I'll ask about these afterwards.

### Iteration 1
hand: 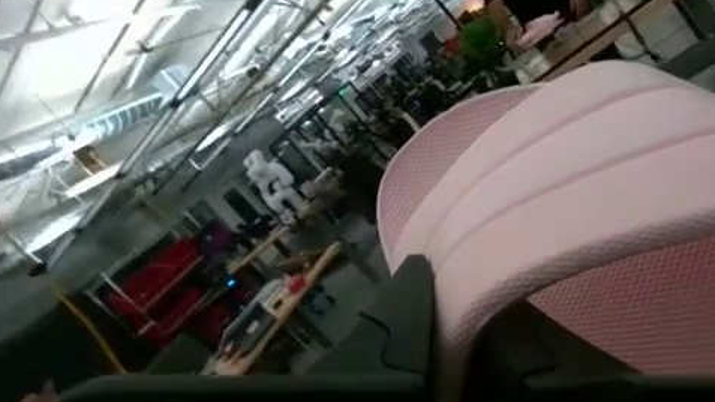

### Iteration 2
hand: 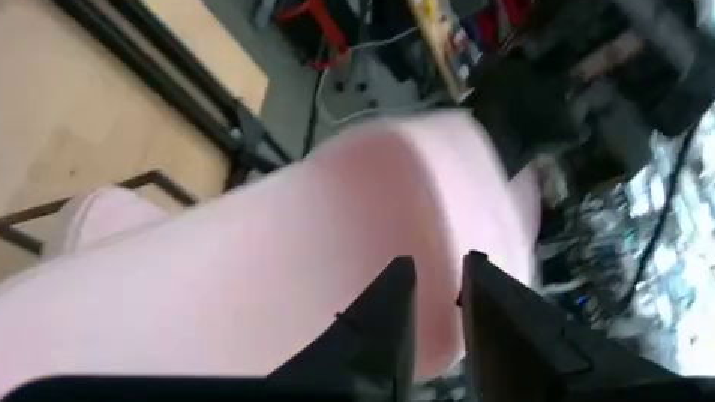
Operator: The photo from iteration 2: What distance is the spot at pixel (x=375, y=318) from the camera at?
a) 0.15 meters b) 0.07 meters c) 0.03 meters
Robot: b) 0.07 meters
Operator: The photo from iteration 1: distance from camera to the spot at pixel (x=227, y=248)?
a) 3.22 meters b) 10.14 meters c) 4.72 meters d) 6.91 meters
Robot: c) 4.72 meters
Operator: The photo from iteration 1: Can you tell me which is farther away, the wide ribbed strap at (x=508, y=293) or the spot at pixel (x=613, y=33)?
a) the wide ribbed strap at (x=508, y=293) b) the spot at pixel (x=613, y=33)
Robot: b) the spot at pixel (x=613, y=33)
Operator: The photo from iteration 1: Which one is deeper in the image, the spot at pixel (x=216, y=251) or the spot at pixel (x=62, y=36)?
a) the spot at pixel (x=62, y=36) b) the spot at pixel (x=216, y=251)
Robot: b) the spot at pixel (x=216, y=251)
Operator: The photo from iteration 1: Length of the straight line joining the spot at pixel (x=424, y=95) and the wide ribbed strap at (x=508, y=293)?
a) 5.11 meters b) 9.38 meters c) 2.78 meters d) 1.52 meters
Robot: a) 5.11 meters
